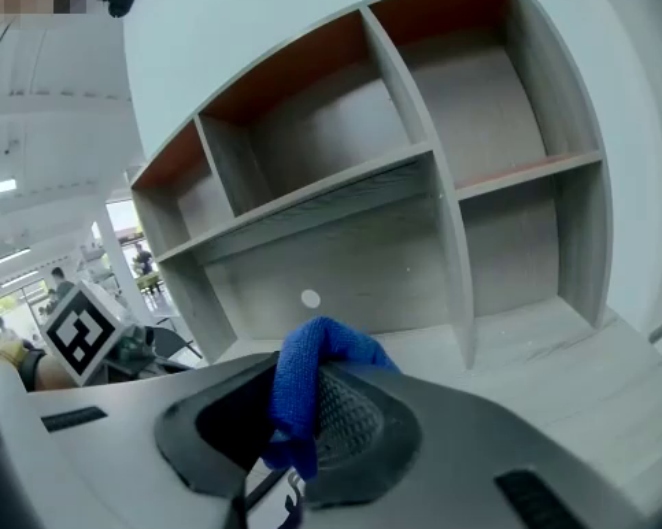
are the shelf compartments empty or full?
The shelf compartments look empty.

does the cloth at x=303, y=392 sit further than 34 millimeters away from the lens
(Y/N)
Y.

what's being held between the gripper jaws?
A blue cloth is held between the gripper's dark jaws.

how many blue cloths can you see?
just one

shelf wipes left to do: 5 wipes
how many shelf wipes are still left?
There are 5 wipes left to do.

